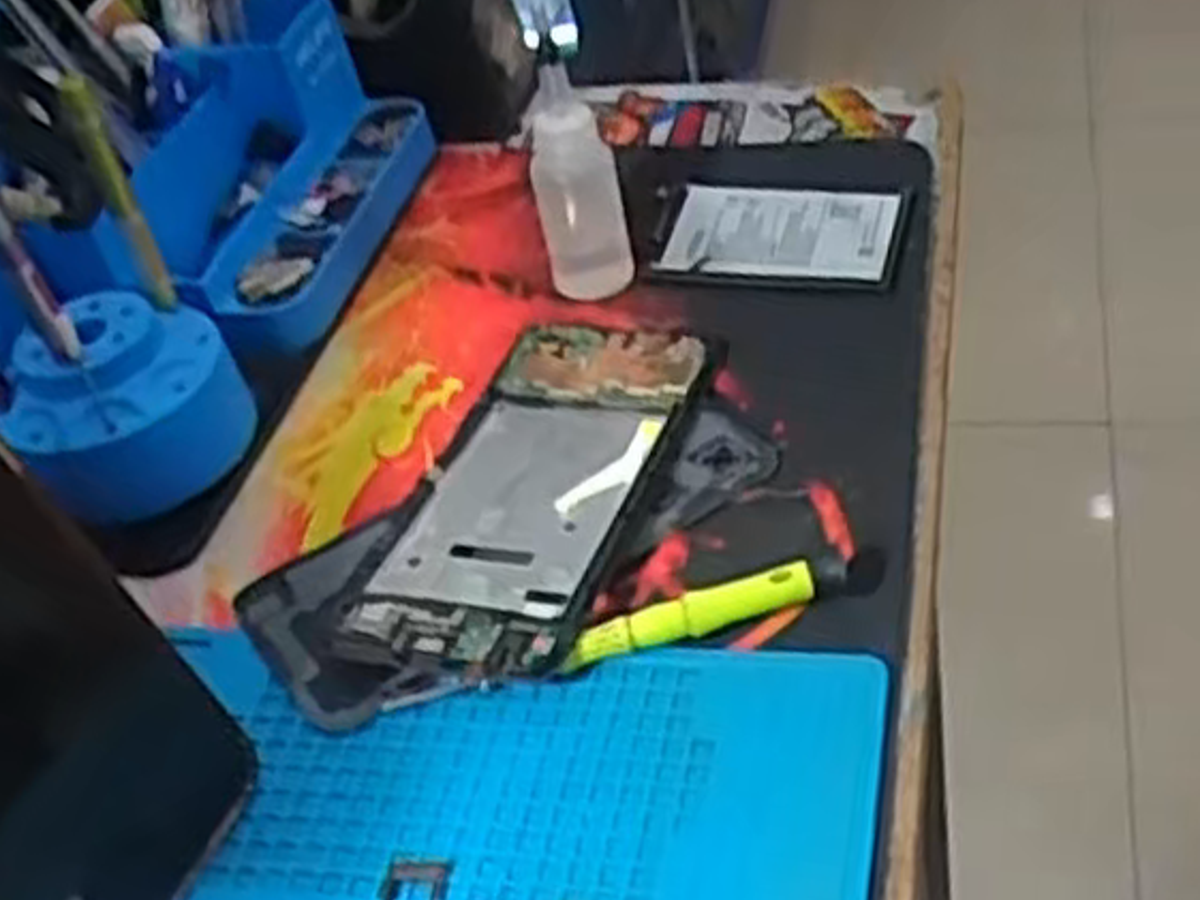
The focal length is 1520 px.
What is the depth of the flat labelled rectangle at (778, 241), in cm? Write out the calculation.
Edges: (667, 232), (898, 240)
Real size ≈ 8.9 cm
Apparent size = √((898 − 667)² + (240 − 232)²) = 231 px
Depth = focal length × real size / apparent size = 1520 × 8.9 / 231 = 58.6 cm
